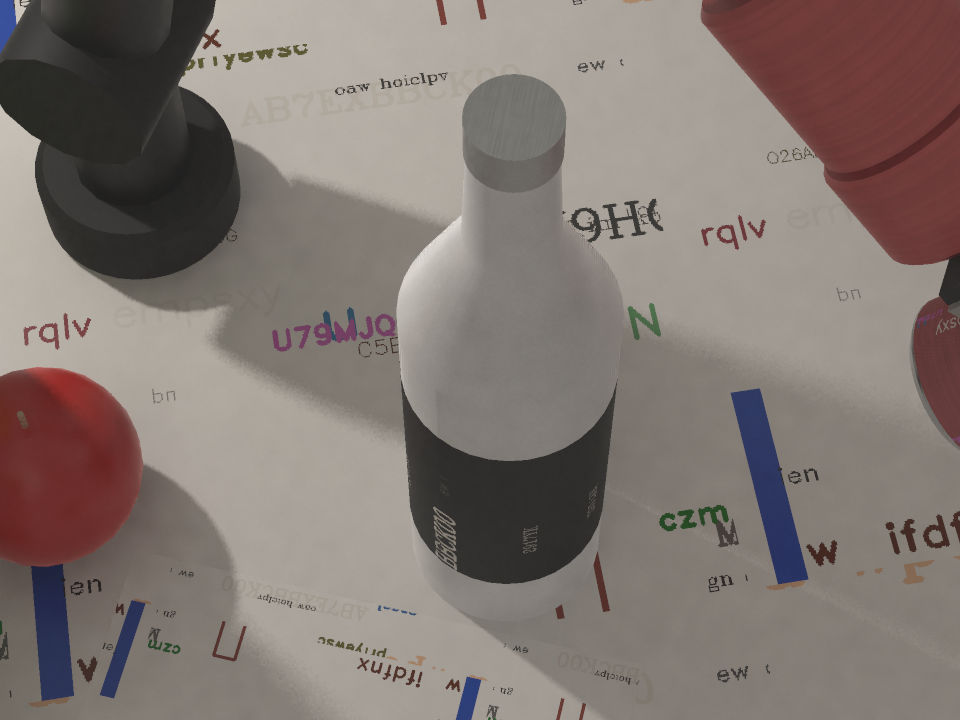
- Camera-wise, the bottle at (x=509, y=371) or the spot at (x=322, y=604), which is closer?
- the bottle at (x=509, y=371)
- Does the spot at (x=762, y=15) lie farther from the camera than the spot at (x=0, y=245)? Yes or no?
- no
- please estimate depth for the spot at (x=192, y=698)
- 34.3 inches
- The spot at (x=182, y=85) is how far from the camera?
- 39.7 inches
- Estimate how far from the lens the spot at (x=408, y=274) is.
- 29.2 inches
- Work out how far the spot at (x=762, y=671) is from the camera's viewpoint.
- 34.5 inches
- The bottle at (x=509, y=371) from the spot at (x=0, y=245), distance?
- 13.5 inches
